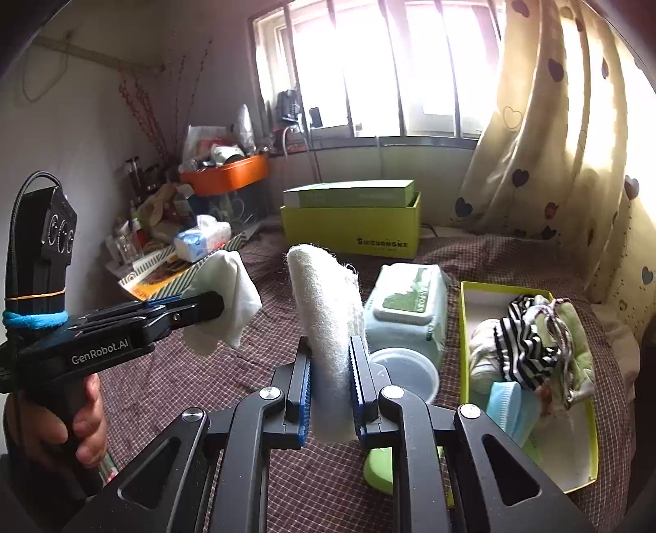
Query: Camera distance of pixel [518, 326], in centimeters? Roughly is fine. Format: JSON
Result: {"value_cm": 18}
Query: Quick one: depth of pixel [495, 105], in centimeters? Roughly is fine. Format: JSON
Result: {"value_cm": 36}
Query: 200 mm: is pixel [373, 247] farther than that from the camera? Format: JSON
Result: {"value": true}
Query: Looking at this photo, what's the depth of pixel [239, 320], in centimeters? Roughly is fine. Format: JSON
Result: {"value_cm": 16}
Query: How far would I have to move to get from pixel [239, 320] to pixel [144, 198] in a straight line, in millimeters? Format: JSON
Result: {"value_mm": 1015}
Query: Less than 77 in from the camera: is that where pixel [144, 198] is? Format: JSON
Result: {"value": true}
